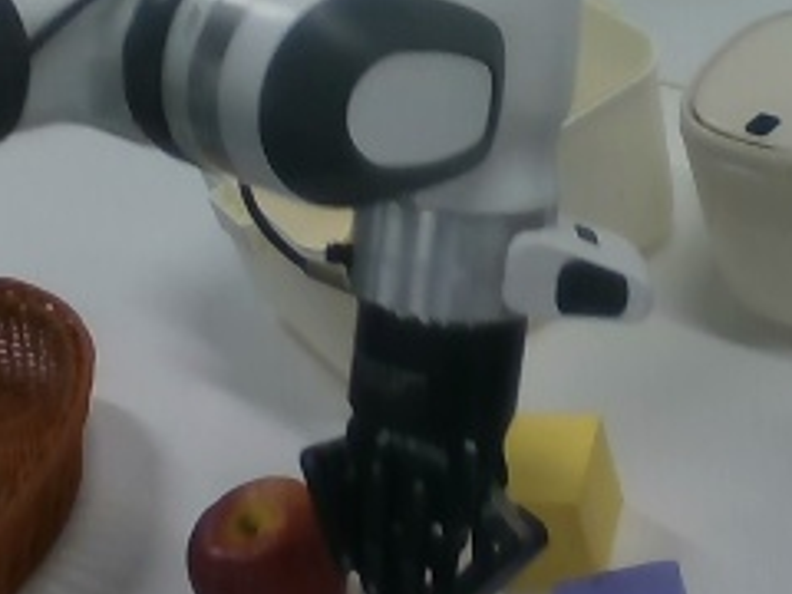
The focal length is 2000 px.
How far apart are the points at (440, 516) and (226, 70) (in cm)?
23.7
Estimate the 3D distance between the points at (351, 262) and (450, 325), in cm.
5.0
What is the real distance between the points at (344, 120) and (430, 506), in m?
0.211
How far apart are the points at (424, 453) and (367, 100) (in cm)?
20.0
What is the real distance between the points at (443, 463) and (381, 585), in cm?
7.1
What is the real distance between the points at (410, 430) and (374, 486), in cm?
5.0
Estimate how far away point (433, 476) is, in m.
0.862
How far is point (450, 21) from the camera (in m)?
0.774
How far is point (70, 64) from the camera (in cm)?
79.8
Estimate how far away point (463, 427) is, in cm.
84.2
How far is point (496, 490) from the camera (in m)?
0.858
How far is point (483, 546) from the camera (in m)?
0.848
